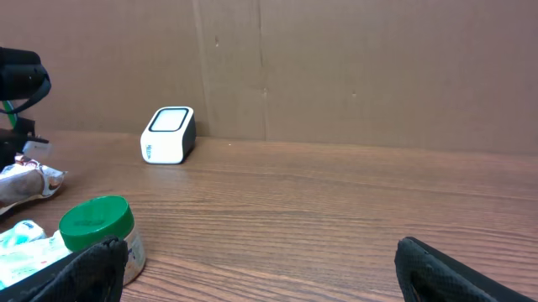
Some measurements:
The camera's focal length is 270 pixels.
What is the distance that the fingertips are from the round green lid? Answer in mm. Approximately 252 millimetres
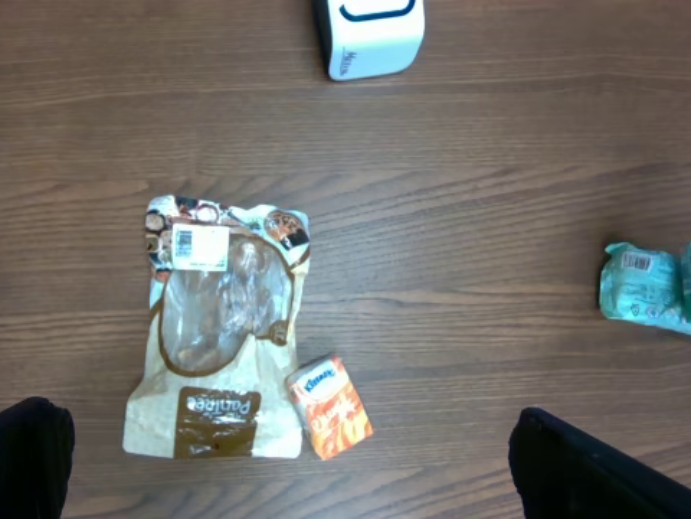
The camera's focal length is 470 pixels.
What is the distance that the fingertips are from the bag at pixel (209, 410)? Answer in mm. Approximately 319 millimetres
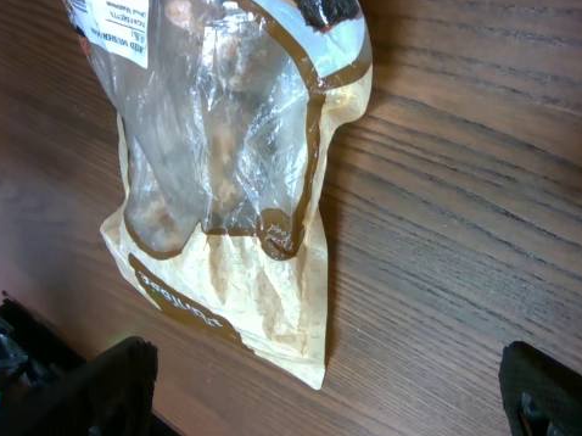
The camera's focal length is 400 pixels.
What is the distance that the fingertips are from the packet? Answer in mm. Approximately 92 millimetres
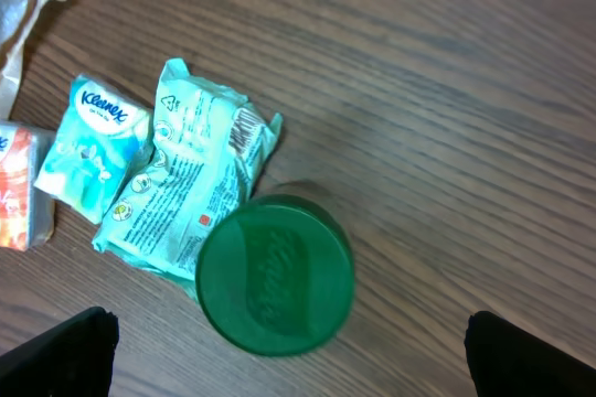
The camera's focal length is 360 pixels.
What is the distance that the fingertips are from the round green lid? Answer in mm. Approximately 50 millimetres
